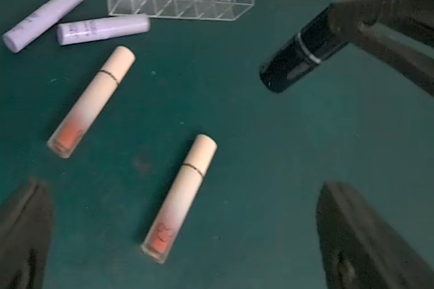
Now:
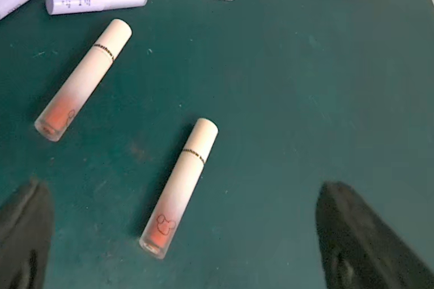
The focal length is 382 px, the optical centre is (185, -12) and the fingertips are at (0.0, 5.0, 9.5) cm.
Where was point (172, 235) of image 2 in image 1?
[171, 242]
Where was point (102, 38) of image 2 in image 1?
[107, 65]
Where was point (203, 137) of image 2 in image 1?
[202, 152]
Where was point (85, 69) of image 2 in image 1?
[92, 93]
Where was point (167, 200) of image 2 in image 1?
[167, 210]
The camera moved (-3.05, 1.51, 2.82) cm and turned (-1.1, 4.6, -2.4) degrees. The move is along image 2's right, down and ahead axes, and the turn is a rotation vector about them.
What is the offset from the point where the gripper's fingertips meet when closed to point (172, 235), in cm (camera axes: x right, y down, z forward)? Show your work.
Same point in image 1: (171, 242)
Lens distortion: small
Without the rotation = (171, 242) rotated by (1.1, -4.6, 2.4) degrees = (130, 232)
Disparity in x = 130 - 172 = -42 px
Pixels from centre = 130 - 185 = -55 px
Depth = (focal length × move right - pixels from centre × move ahead) / disparity = (382 × (-3.05) - (-55) × 2.82) / (-42) = (-1165.1 - (-155.1)) / (-42) = -1010 / (-42) = 24.0 cm
Right of the camera ≈ -0.8 cm
Down from the camera ≈ 14.6 cm
Offset = (right, down, depth) - fingertips = (-0.8, 14.6, 24.0) - (0.0, 5.0, 9.5) = (-0.8, 9.6, 14.5) cm
Would the fingertips close on that exact spot? no
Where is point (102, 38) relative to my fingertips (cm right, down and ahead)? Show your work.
Same point in image 1: (107, 65)
Lens distortion: small
Without the rotation = (107, 65) rotated by (1.1, -4.6, 2.4) degrees = (72, 55)
Disparity in x = 72 - 102 = -30 px
Pixels from centre = 72 - 185 = -113 px
Depth = (focal length × move right - pixels from centre × move ahead) / disparity = (382 × (-3.05) - (-113) × 2.82) / (-30) = (-1165.1 - (-318.66)) / (-30) = -846.44 / (-30) = 28.2 cm
Right of the camera ≈ -6.1 cm
Down from the camera ≈ 3.5 cm
Offset = (right, down, depth) - fingertips = (-6.1, 3.5, 28.2) - (0.0, 5.0, 9.5) = (-6.1, -1.5, 18.7) cm
Would the fingertips close on that exact spot? no
